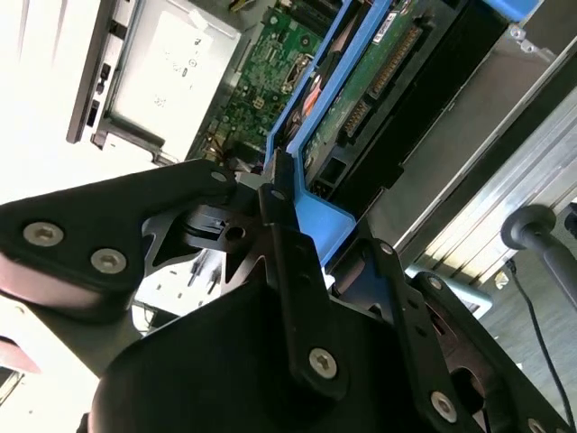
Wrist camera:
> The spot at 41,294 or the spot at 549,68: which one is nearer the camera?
the spot at 41,294
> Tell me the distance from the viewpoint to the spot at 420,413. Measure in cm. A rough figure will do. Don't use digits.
seven centimetres
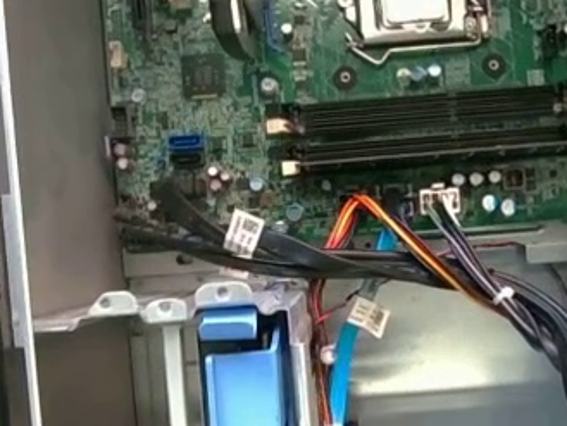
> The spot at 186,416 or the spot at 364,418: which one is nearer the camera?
the spot at 186,416
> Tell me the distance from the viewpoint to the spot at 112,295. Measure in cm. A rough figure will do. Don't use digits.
twenty-one centimetres
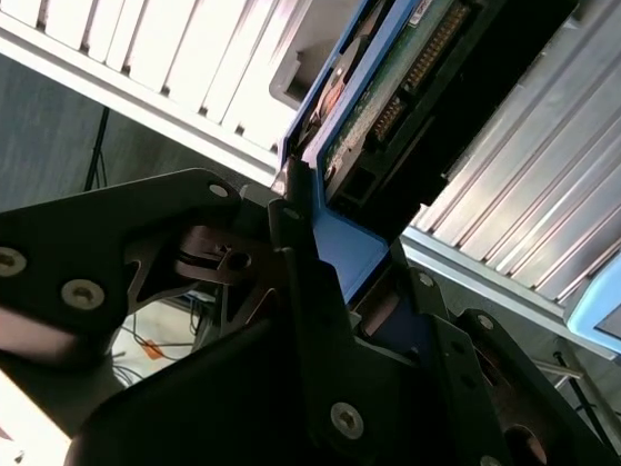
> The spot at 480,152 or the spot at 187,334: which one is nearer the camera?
the spot at 480,152
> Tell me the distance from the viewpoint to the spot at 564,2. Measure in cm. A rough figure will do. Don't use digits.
ten centimetres
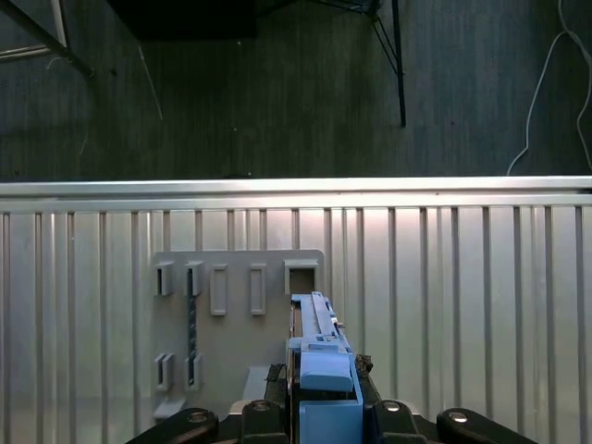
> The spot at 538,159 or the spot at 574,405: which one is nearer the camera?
the spot at 574,405
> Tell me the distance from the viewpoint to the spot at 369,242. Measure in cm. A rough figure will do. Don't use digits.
forty-five centimetres
